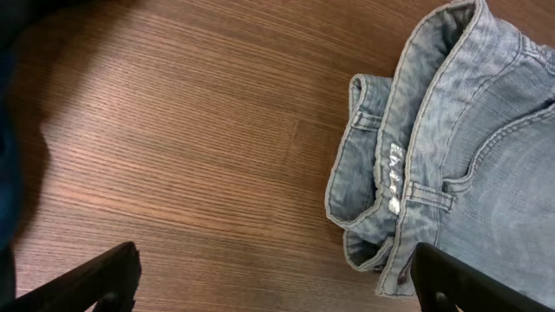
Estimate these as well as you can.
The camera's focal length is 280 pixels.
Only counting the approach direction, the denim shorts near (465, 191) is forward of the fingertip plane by 12 cm.
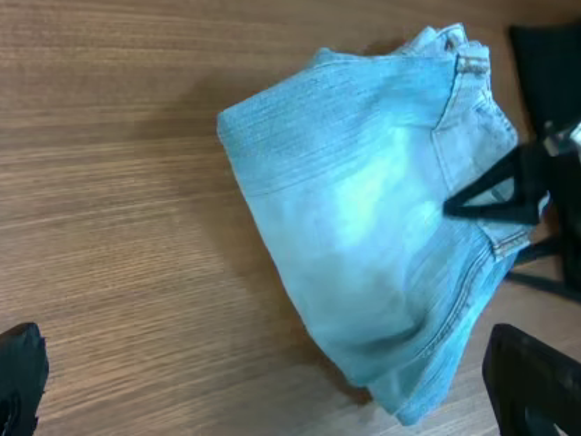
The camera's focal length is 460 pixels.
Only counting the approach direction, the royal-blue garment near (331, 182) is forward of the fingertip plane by 18 cm.
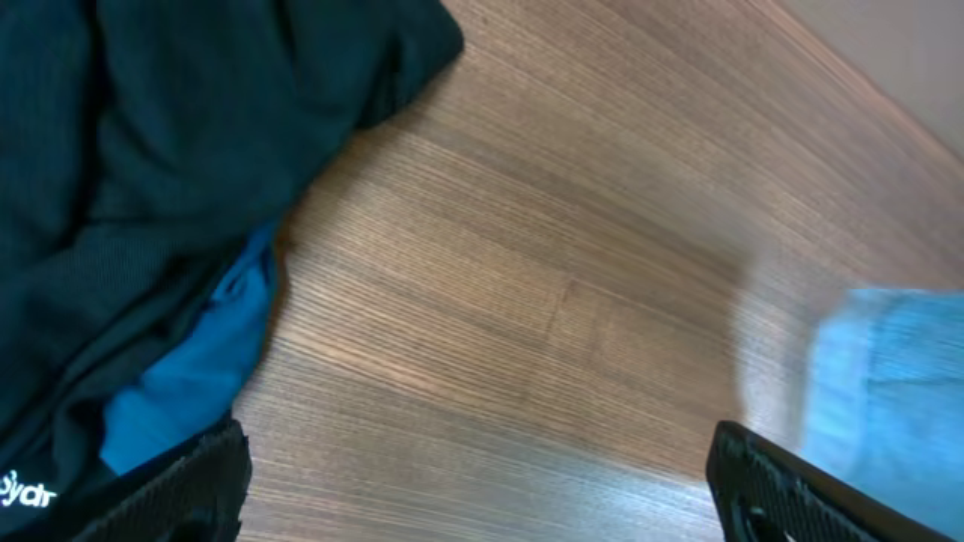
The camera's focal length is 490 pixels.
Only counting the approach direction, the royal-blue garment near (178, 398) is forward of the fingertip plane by 9 cm.
